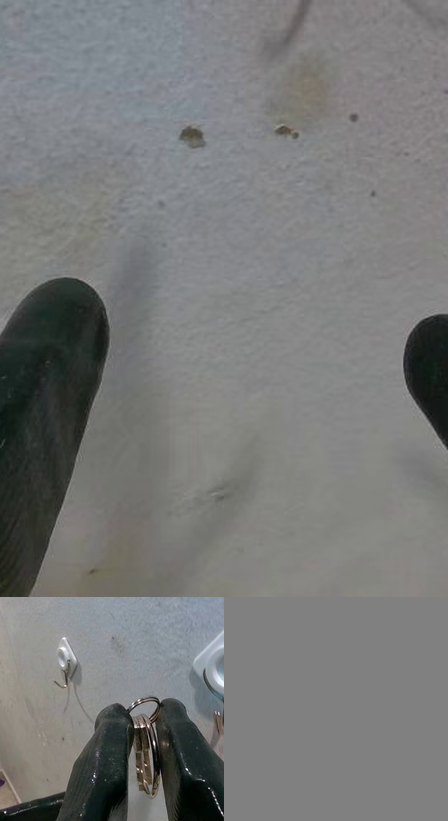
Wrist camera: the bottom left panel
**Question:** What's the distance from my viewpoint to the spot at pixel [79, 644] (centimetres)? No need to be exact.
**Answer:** 26 cm or so.

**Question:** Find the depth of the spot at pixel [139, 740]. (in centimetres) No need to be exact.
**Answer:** 10 cm or so.

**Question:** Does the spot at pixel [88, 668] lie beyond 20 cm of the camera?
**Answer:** Yes

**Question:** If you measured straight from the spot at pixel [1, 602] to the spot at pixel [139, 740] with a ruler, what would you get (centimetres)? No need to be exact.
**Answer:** The distance is about 52 cm.

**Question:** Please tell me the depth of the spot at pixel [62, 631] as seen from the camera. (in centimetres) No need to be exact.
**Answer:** Maybe 28 cm.

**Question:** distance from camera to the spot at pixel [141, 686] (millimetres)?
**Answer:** I'd estimate 190 mm.

